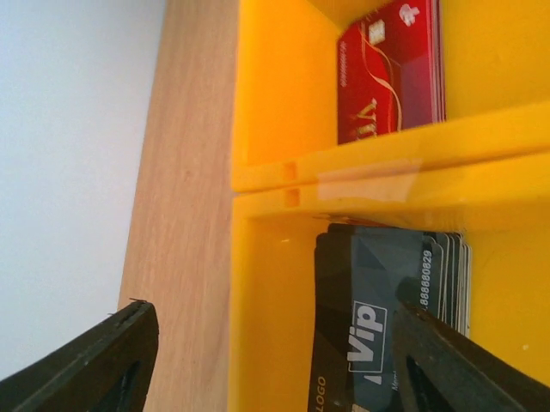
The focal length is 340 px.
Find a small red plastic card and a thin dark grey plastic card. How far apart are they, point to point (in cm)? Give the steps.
Small red plastic card: at (391, 73), depth ≈ 16.8 cm
Thin dark grey plastic card: at (369, 317), depth ≈ 13.8 cm
Gap across the image ≈ 11.4 cm
Depth gap = 16.8 - 13.8 = 3.0 cm
Distance = √(gap across the image² + depth gap²) = √(11.4² + 3.0²) = 11.8 cm
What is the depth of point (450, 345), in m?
0.067
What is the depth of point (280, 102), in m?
0.158
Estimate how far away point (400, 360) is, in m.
0.093
